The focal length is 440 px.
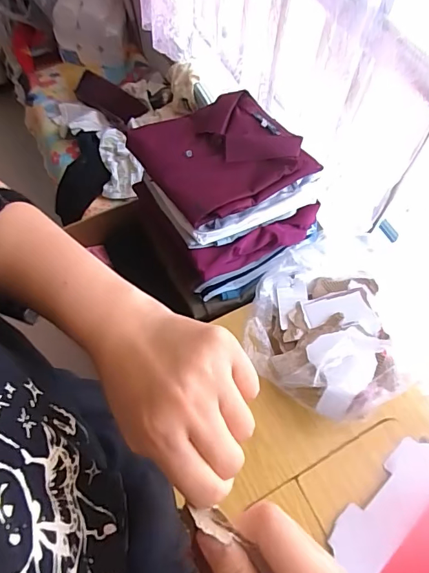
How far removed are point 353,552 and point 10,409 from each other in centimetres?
51.7

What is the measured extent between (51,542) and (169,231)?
2.124 feet

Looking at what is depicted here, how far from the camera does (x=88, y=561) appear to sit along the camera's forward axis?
26.9 cm

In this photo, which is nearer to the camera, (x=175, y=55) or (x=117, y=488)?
(x=117, y=488)

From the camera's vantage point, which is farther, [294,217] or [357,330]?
[294,217]

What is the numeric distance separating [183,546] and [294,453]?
28.2 cm

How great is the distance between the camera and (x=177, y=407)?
9.14 inches

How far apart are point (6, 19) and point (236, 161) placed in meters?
1.283

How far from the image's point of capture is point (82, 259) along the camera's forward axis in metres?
0.315

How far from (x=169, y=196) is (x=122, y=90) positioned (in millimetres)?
864

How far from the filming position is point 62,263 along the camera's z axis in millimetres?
307

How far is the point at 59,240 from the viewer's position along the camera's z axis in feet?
1.059

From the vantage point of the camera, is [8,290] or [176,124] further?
[176,124]

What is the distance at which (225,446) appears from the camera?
241 mm

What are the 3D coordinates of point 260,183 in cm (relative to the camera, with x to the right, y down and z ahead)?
(7.3, -16.5, 68.1)

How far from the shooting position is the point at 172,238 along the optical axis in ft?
2.767

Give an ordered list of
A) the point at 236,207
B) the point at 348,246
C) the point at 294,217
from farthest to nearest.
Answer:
the point at 348,246, the point at 294,217, the point at 236,207

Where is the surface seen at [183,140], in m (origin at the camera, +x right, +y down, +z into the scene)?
(-0.053, -0.253, 0.735)

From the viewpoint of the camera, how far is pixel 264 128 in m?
0.746

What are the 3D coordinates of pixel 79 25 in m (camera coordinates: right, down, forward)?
(-0.437, -0.849, 1.367)

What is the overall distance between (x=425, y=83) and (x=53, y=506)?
22.98 inches

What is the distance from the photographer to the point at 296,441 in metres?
0.652

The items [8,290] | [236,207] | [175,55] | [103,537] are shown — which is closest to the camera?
[103,537]
